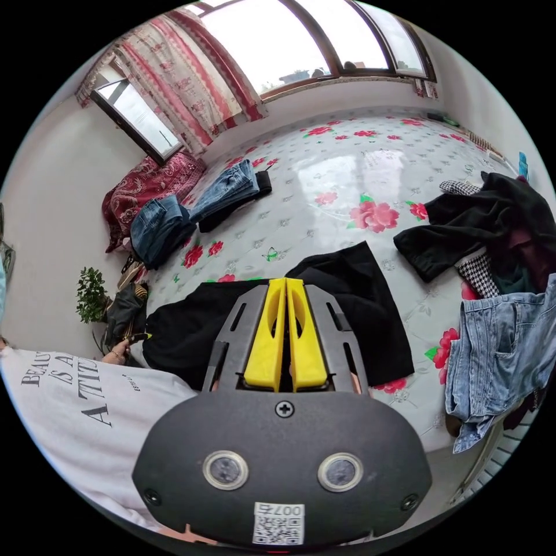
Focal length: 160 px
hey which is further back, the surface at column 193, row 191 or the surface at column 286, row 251 The surface at column 193, row 191
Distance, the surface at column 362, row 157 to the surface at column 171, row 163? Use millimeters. 1536 mm
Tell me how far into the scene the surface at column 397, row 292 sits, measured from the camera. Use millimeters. 266 mm
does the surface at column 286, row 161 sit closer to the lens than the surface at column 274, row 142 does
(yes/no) Yes
